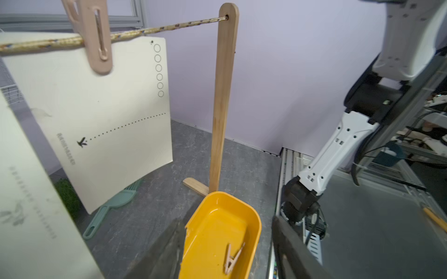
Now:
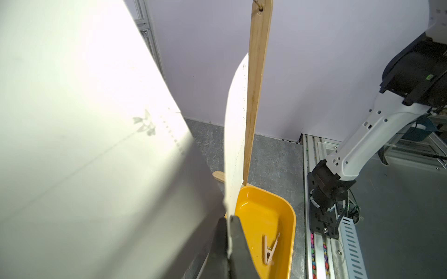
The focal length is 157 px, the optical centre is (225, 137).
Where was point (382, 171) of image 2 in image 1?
[353, 192]
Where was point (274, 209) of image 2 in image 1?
[243, 218]
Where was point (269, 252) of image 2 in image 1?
[230, 261]
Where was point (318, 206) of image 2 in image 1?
[287, 219]
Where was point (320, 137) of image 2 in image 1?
[299, 153]
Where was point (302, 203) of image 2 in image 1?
[272, 214]
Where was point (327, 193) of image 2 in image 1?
[297, 206]
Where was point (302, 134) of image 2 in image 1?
[283, 148]
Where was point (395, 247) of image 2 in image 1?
[355, 266]
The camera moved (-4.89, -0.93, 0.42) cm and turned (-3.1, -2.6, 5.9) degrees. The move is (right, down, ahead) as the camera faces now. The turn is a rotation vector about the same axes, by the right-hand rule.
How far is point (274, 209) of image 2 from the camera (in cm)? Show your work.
In image 1: (243, 218)
Lens distortion: small, but non-square pixels can throw off triangulation
Depth ~ 45.5 cm
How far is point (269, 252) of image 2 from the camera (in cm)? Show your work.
In image 1: (230, 261)
Lens distortion: small, but non-square pixels can throw off triangulation
Depth ~ 37.9 cm
